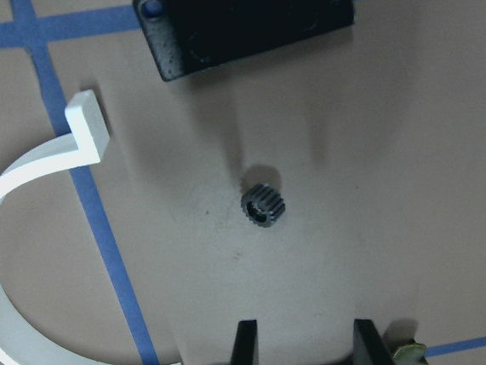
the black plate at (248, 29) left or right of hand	left
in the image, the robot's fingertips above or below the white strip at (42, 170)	below
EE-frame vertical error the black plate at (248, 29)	up: 129 millimeters
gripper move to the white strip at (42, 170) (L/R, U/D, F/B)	left: 111 millimeters, up: 69 millimeters and forward: 14 millimeters
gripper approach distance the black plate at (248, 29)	23 millimeters
